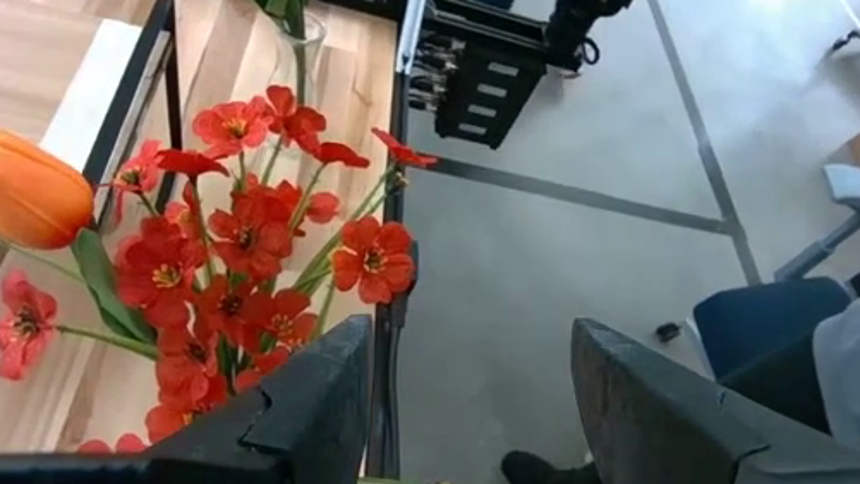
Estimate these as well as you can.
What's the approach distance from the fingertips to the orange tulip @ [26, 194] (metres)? 0.076m along the approach axis.
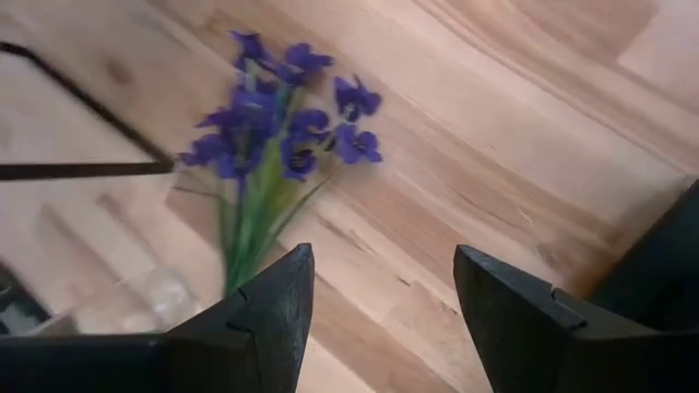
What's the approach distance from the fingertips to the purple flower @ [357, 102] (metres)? 0.154m along the approach axis.
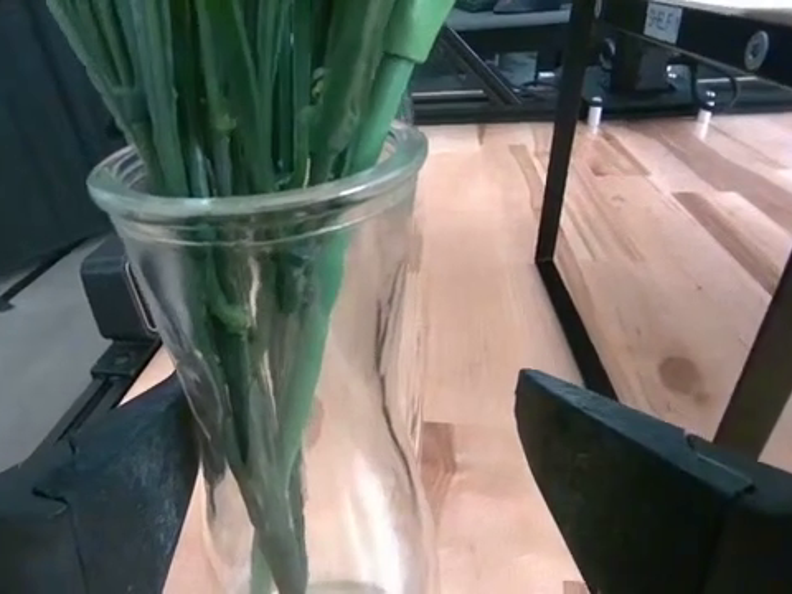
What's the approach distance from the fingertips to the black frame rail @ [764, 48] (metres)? 0.030m along the approach axis.
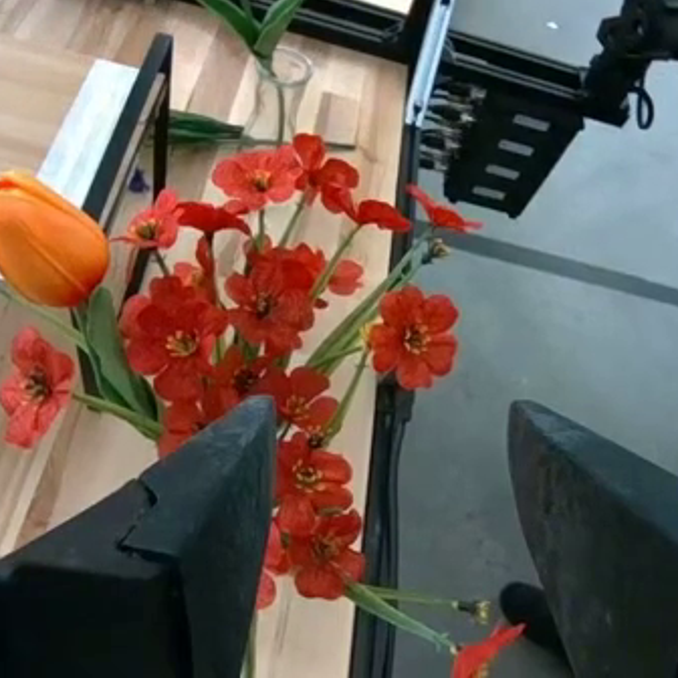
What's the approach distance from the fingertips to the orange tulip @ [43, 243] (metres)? 0.091m along the approach axis.
